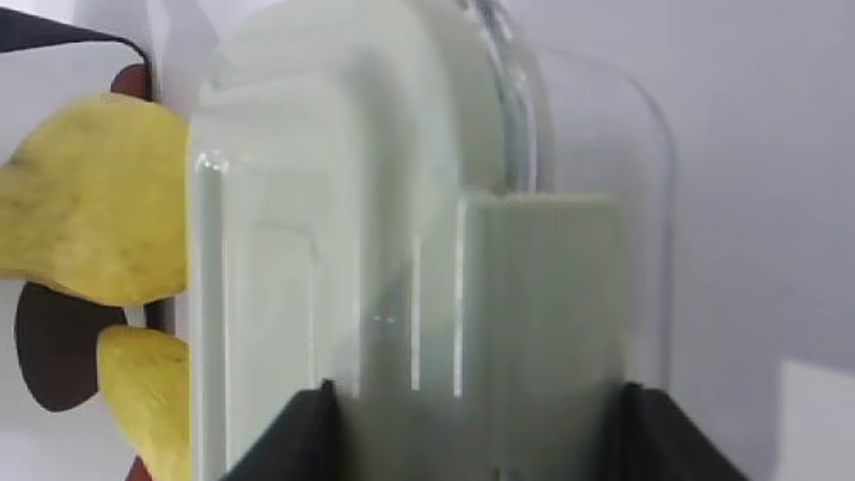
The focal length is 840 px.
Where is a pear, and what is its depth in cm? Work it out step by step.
Pixel: (81, 217)
Endpoints: (60, 290), (62, 109)
Size in the image = sqrt((62 - 60)**2 + (290 - 109)**2) = 181 px
Physical size ~ 6.3 cm
Depth = focal length * physical size / size in the image = 840 * 6.3 / 181 = 29.2 cm
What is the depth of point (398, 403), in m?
0.105
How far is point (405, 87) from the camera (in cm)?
10.8
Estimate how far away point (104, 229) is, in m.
0.280
